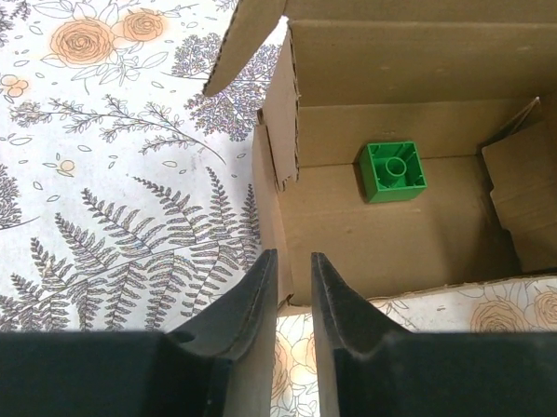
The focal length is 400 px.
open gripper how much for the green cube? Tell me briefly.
I'd estimate 37 millimeters.
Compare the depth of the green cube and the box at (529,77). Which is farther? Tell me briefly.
The green cube, it's more distant.
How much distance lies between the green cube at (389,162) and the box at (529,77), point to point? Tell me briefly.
Somewhere around 85 millimeters.
